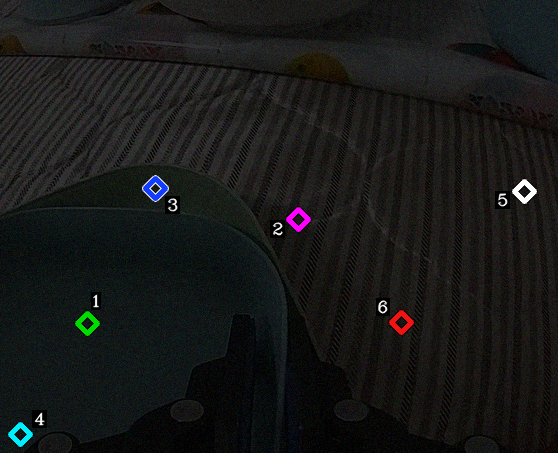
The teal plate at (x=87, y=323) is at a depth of 5.5 inches.
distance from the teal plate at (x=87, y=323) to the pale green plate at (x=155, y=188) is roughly 2.3 inches
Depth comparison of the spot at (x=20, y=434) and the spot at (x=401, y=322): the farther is the spot at (x=401, y=322).
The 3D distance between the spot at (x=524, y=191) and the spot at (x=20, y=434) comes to 10.2 inches.
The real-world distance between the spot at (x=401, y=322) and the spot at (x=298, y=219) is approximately 2.6 inches.
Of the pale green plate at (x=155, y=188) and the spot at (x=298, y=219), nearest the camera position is the pale green plate at (x=155, y=188).
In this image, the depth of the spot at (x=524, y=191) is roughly 7.9 inches.
